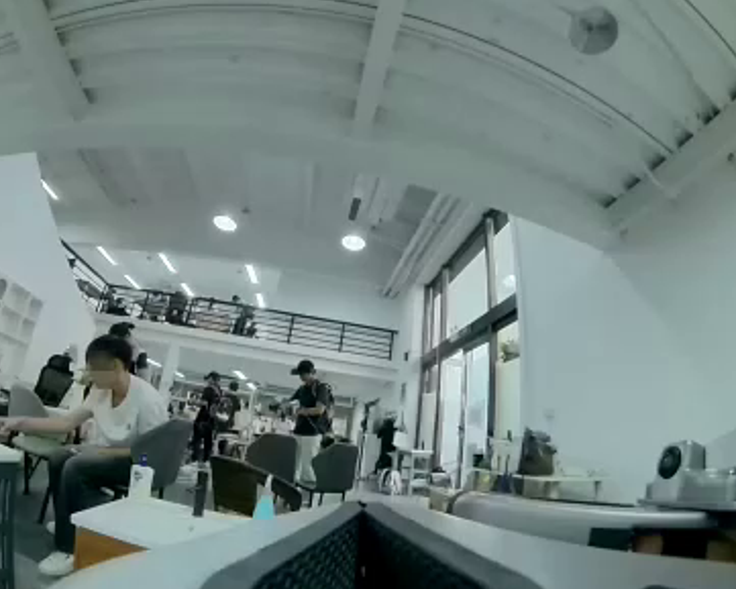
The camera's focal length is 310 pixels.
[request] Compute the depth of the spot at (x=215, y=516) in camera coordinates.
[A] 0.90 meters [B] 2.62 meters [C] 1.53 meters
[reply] [A]
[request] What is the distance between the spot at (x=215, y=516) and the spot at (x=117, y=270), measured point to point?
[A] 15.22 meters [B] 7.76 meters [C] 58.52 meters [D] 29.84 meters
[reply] [B]
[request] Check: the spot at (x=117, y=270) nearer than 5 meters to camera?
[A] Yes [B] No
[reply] [B]
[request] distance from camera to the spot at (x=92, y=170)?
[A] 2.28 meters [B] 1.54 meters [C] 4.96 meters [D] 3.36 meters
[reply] [C]
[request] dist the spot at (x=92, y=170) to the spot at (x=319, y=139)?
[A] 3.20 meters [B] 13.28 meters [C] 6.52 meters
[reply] [C]
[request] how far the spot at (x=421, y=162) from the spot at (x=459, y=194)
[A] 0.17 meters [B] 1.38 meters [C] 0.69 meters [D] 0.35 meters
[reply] [D]
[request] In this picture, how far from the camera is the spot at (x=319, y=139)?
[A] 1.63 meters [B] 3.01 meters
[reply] [A]
